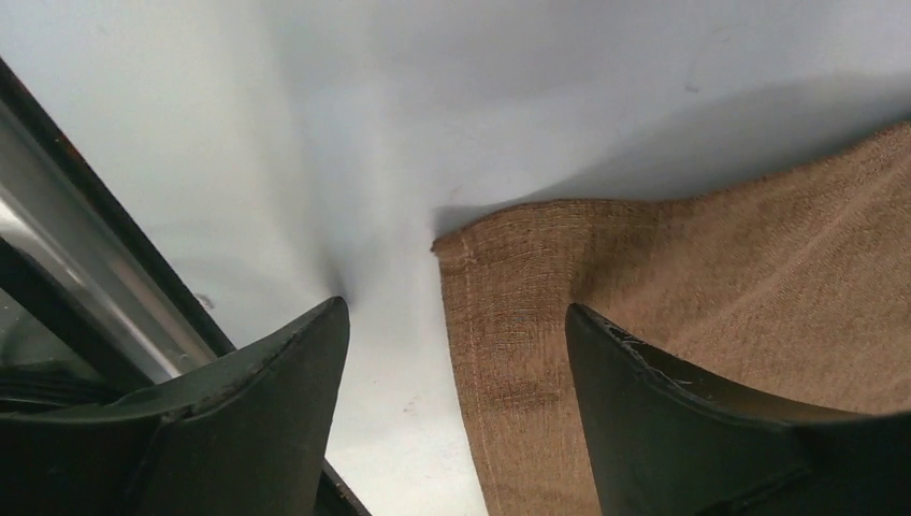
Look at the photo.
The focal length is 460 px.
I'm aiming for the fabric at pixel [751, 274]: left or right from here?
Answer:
right
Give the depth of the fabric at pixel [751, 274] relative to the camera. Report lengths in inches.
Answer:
7
